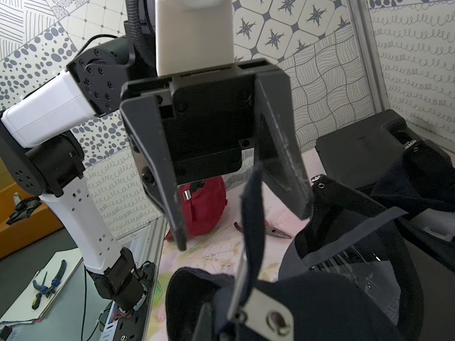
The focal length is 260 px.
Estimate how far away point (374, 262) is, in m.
0.39
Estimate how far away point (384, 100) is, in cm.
75.2
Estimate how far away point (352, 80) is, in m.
0.75
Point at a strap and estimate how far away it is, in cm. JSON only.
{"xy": [373, 223], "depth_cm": 30.8}
